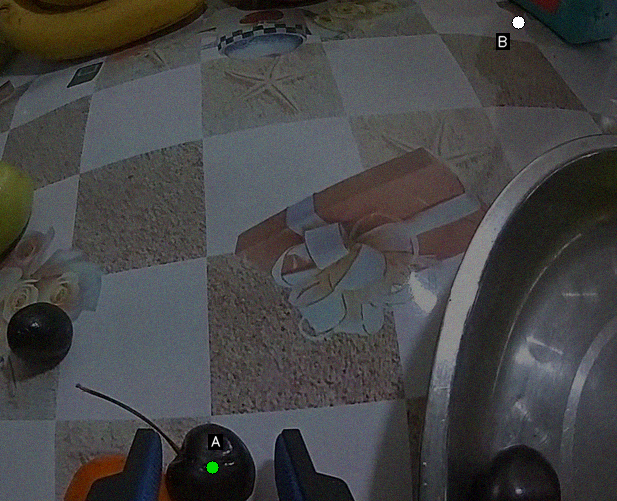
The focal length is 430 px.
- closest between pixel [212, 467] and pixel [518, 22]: pixel [212, 467]
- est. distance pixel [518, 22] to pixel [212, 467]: 12 inches
